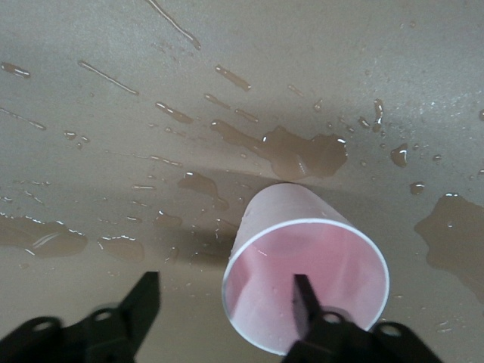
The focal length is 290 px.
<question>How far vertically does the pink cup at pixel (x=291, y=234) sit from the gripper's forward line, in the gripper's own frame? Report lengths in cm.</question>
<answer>Up by 2.1 cm.</answer>
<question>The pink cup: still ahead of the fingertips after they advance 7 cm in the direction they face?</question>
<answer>No.</answer>
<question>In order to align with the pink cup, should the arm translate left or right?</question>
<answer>Right.</answer>
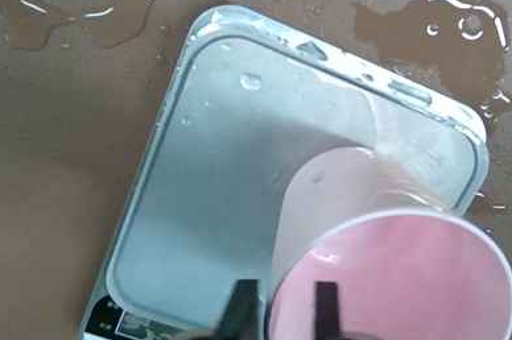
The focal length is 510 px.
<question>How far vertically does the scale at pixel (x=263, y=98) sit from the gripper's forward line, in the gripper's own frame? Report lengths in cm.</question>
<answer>Up by 7.4 cm.</answer>
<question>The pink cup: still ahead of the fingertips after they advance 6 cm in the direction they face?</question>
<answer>No.</answer>
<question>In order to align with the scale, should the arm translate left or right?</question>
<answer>Left.</answer>
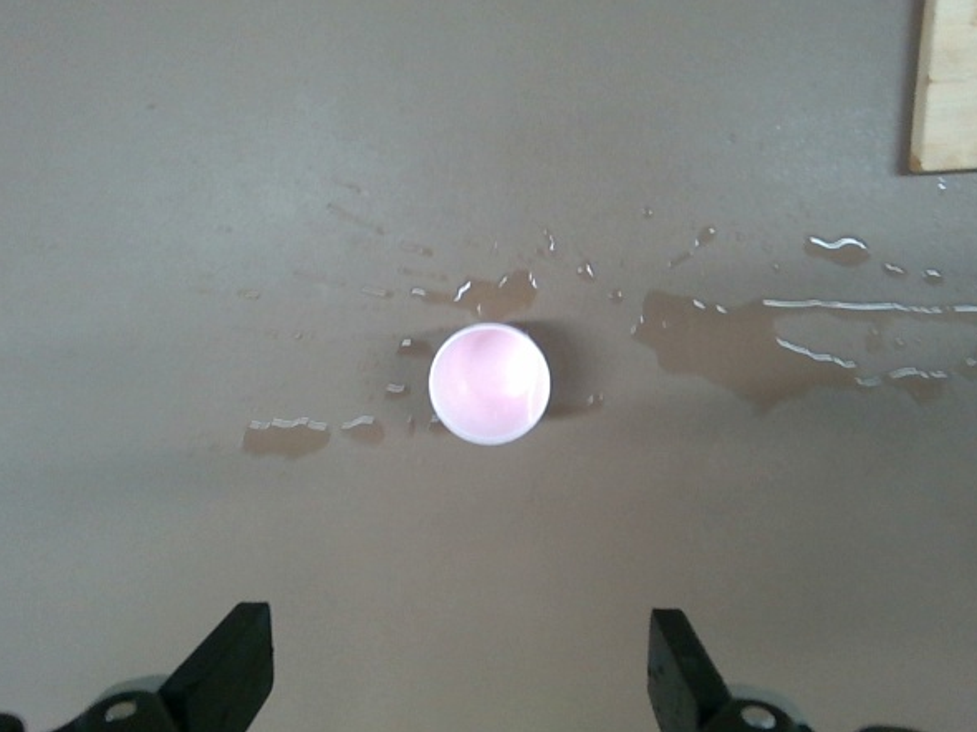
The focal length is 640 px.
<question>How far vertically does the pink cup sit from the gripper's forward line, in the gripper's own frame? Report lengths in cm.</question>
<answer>Up by 4.9 cm.</answer>
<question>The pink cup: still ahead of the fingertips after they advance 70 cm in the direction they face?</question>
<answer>No.</answer>
